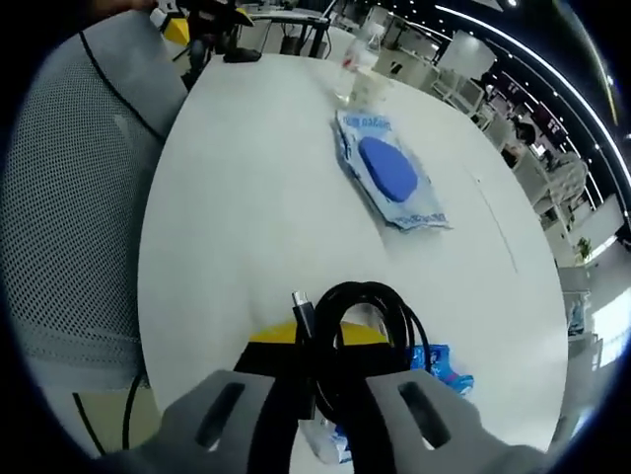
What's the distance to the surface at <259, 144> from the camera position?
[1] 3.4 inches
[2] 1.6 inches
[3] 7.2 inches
[3]
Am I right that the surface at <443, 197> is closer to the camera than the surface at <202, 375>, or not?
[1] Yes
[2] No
[2]
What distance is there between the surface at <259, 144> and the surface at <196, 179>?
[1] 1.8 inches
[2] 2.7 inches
[2]
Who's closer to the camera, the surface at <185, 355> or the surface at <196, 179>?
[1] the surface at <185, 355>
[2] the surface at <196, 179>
[1]
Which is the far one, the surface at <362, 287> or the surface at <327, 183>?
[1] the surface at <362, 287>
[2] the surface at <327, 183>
[2]
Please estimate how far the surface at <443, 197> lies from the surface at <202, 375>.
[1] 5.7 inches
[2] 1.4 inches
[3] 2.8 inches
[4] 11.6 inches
[4]
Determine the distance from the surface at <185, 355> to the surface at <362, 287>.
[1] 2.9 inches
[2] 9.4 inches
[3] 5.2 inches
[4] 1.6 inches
[3]
